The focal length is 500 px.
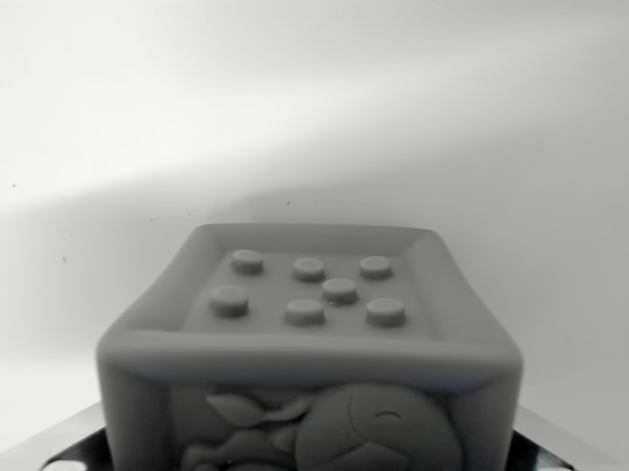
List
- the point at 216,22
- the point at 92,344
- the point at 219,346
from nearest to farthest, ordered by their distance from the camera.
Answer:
the point at 219,346 → the point at 216,22 → the point at 92,344

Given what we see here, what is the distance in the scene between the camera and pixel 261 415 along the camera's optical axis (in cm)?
7.1

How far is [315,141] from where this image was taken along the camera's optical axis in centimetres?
11.2

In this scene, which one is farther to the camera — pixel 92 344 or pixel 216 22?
pixel 92 344

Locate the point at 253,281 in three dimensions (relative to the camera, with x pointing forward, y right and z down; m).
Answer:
(0.088, -0.012, 0.008)

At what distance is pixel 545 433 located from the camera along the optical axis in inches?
3.31

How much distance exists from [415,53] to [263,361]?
0.074 m

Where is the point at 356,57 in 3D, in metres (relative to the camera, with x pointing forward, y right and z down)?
(0.107, 0.007, -0.038)

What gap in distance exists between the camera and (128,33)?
10.5 centimetres

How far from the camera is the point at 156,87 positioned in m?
0.108

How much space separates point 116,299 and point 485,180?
0.092 m

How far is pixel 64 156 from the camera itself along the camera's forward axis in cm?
11.3

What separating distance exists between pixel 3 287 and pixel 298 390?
9.0cm

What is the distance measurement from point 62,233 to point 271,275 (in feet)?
0.193

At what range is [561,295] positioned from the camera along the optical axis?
122 mm

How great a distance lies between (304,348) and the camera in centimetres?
6.9

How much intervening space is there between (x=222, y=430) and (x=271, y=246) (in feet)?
0.126

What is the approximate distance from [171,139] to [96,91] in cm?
1.8

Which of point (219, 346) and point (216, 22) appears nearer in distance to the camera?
point (219, 346)

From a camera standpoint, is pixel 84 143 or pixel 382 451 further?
pixel 84 143

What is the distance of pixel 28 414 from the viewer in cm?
13.1

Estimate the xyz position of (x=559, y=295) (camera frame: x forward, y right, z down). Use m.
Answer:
(0.122, 0.058, 0.014)

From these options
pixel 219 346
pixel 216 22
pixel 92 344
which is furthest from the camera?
pixel 92 344
